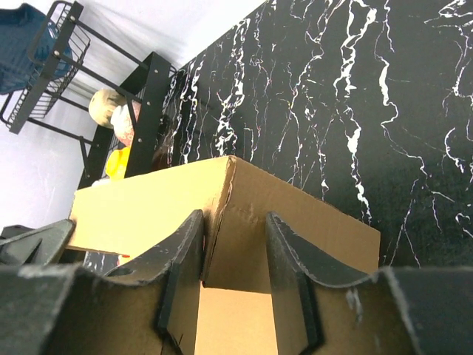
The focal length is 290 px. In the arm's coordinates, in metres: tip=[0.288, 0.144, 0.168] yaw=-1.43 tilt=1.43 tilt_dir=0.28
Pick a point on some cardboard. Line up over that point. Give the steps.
Cardboard: at (126, 216)
Where the gripper would land: (236, 218)
Gap right in the image ≈ -0.099 m
Gap up in the image ≈ 0.025 m
Image right, in the arm's axes = (cos(yaw), sin(yaw)) = (cos(-1.43), sin(-1.43)) = (0.140, -0.990)
Image up, in the arm's axes = (-sin(yaw), cos(yaw)) = (0.990, 0.140)
Move = gap right × image right + gap up × image up = -0.099 × (0.140, -0.990) + 0.025 × (0.990, 0.140) = (0.011, 0.102) m
New position = tip + move = (0.288, 0.144) + (0.011, 0.102) = (0.299, 0.246) m
Distance to move = √(0.011² + 0.102²) = 0.103 m
Lined up to begin with (within 0.02 m)? 0.103 ≥ 0.02, so no
